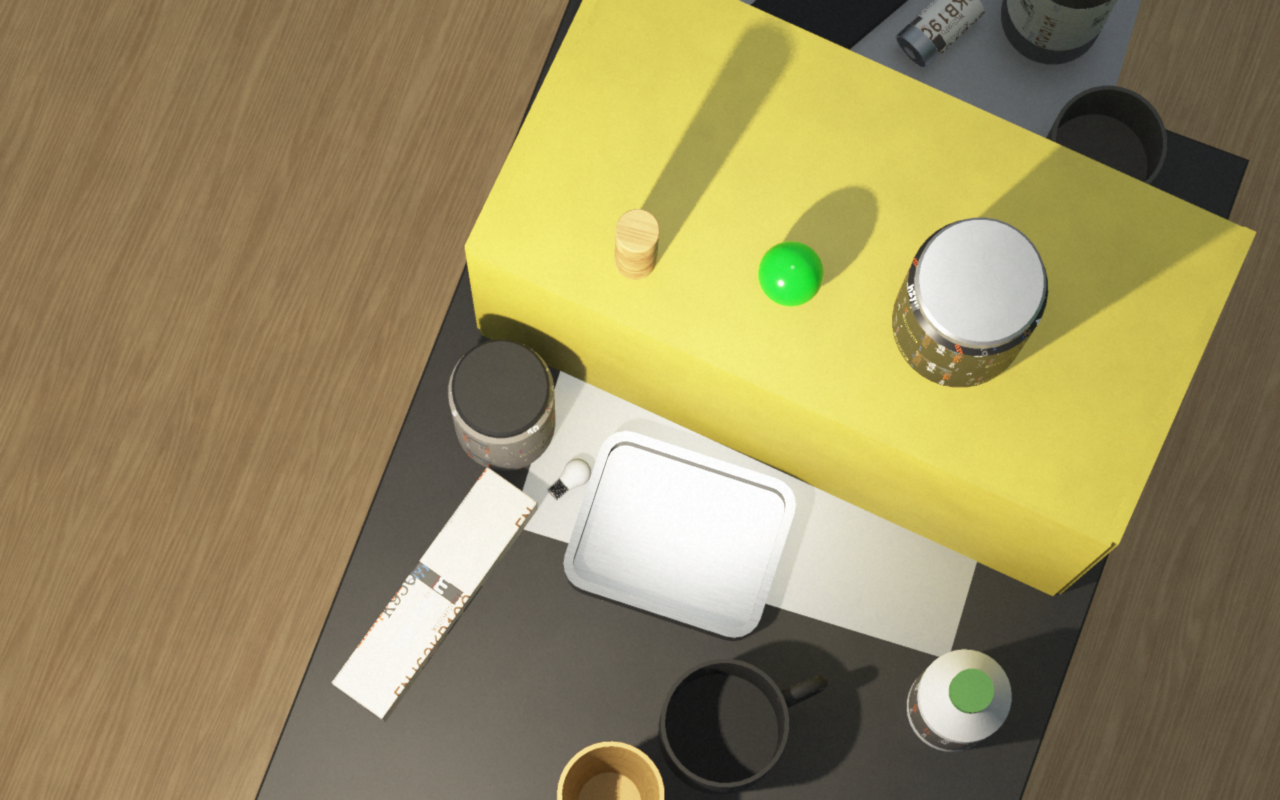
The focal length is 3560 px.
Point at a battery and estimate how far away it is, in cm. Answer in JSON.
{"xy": [937, 29], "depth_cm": 261.9}
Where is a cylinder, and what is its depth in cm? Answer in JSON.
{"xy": [636, 244], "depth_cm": 223.9}
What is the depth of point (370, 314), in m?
3.42
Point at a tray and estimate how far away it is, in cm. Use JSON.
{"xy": [679, 536], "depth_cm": 258.3}
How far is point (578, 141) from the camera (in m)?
2.34
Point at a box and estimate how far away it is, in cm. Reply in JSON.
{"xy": [435, 594], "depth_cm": 253.7}
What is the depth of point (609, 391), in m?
2.60
